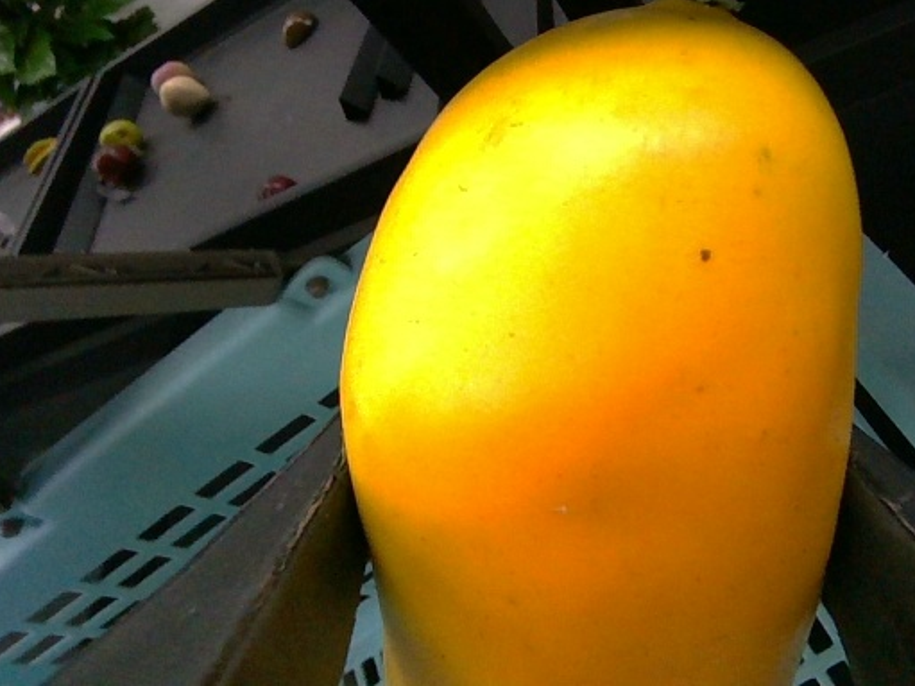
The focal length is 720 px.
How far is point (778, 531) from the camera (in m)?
0.071
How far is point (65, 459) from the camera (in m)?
0.242
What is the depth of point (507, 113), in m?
0.072
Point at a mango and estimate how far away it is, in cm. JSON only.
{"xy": [609, 348], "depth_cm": 6.4}
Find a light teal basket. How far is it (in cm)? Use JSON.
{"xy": [136, 445], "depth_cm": 23.9}
